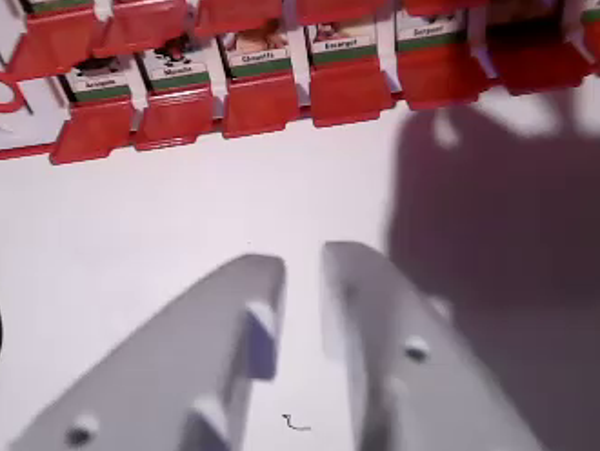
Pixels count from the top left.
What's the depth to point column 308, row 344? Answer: 25.8 cm
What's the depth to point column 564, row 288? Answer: 25.1 cm
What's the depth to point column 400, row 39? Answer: 22.7 cm
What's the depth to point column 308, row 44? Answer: 22.6 cm
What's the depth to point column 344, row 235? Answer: 25.4 cm
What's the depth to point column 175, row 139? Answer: 21.6 cm
